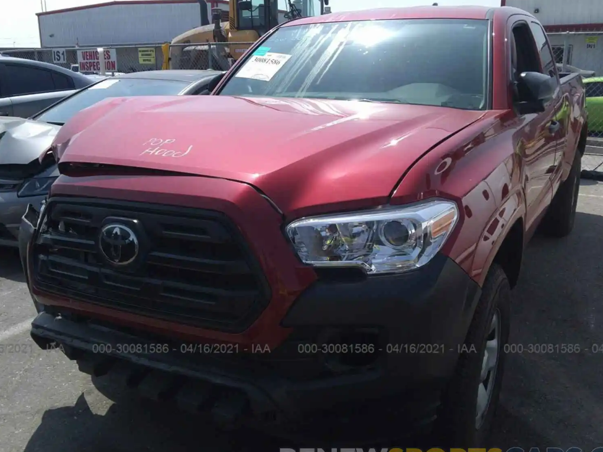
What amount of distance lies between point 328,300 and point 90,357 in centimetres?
100

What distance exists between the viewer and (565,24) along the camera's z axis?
2887 centimetres

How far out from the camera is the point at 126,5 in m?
33.3

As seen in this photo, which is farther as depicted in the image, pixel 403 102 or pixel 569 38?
pixel 569 38

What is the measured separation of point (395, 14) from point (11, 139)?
128 inches

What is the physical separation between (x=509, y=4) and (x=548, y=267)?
28.5 m

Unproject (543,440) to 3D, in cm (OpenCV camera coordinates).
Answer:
(108, 96, 274)

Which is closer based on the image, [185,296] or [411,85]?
[185,296]

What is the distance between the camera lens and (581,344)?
3656 mm

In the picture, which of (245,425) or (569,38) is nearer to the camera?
(245,425)

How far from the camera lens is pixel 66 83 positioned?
7.67 meters

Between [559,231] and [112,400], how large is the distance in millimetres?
4242

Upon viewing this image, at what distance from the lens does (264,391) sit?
1939mm

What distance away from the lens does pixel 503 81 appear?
2986mm

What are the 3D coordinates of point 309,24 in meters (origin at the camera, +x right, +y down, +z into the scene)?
(0.05, -1.29, 3.78)

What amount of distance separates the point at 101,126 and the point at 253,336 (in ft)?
3.95

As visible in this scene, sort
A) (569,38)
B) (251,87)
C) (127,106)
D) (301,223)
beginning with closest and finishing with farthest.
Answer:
(301,223)
(127,106)
(251,87)
(569,38)

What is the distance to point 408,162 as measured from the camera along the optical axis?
206 cm

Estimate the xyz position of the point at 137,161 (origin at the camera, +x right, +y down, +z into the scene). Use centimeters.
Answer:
(-59, -23, 213)

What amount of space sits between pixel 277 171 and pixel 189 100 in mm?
1254

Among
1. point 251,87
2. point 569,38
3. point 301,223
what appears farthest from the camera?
point 569,38

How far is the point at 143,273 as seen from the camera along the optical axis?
2075 mm

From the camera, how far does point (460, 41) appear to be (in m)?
3.22
